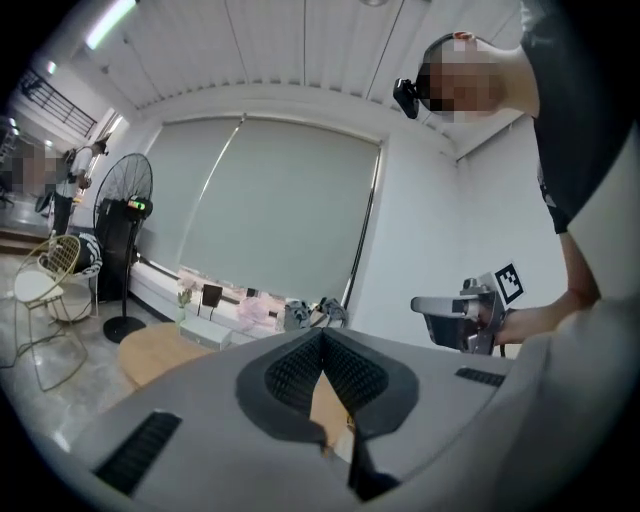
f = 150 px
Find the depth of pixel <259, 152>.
1.38 m
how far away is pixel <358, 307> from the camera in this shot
1.19 m
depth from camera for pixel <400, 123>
1.27 m
